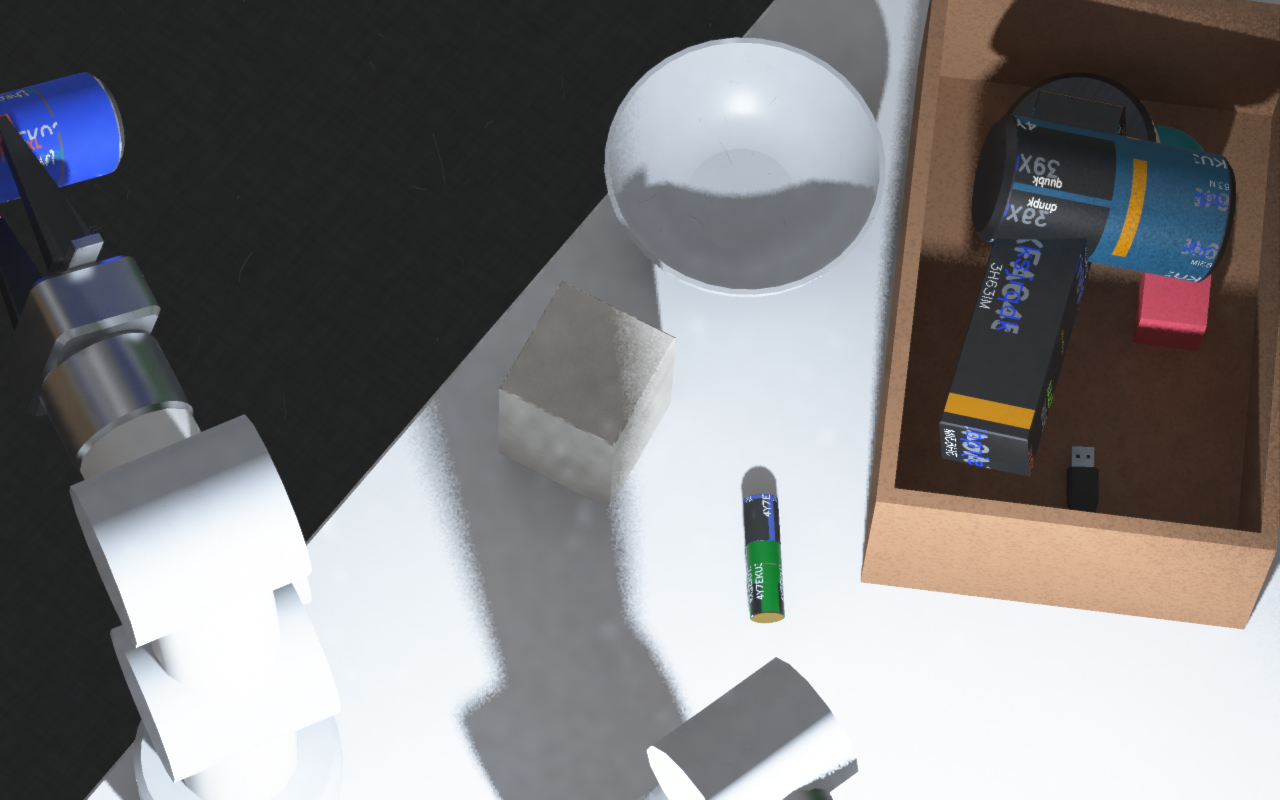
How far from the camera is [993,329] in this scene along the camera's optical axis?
264.0 centimetres

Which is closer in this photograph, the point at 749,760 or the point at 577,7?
the point at 749,760

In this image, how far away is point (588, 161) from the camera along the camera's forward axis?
11.749 ft

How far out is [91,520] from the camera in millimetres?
2379

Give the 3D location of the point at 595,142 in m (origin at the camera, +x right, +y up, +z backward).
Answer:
(-0.030, 0.175, -3.586)

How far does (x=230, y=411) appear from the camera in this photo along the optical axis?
3508 mm

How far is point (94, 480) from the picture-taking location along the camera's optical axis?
2.404 metres

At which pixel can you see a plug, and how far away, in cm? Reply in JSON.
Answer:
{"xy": [1082, 480], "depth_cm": 274.6}

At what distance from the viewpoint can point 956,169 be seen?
2.818 m

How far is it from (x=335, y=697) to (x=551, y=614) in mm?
228

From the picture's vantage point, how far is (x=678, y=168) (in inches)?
110.70

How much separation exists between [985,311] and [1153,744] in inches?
9.69

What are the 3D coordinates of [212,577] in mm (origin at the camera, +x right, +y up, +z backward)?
(-193, -80, -2389)

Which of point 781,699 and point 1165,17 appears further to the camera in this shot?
point 1165,17

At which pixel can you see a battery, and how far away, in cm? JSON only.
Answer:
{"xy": [764, 558], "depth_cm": 271.8}

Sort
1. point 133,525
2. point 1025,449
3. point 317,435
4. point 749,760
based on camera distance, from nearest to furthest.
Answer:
point 749,760 → point 133,525 → point 1025,449 → point 317,435

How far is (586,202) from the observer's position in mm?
3570

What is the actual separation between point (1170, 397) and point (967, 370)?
7.28 inches

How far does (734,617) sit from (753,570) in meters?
0.027
